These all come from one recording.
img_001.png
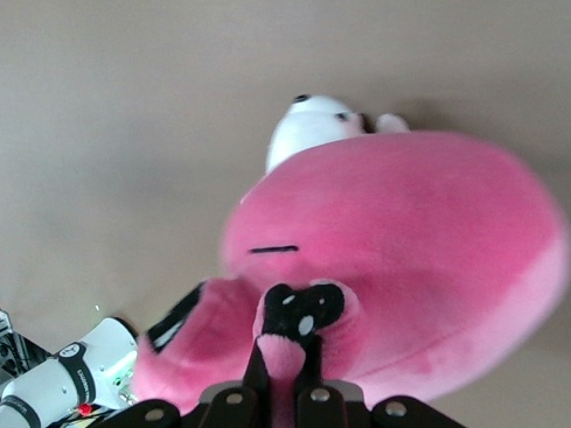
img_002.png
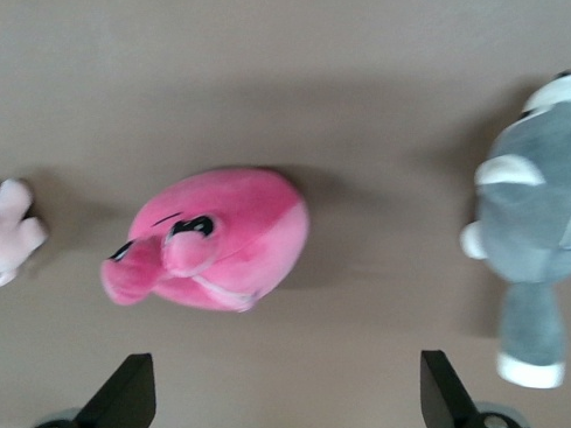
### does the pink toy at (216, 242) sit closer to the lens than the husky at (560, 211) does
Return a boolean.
False

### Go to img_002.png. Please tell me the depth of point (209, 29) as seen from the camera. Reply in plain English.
19.1in from the camera.

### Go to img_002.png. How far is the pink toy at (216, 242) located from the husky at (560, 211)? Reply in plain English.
Roughly 10.4in in a straight line.

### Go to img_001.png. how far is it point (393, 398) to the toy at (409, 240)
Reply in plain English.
The distance is about 3.0in.

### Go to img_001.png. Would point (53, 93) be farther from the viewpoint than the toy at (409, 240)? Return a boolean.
True

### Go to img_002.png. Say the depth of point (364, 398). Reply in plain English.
The depth is 23.4in.

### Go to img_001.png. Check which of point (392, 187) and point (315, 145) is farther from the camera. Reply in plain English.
Point (315, 145) is farther.

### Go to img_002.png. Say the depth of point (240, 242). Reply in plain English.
Estimated at 15.8in.

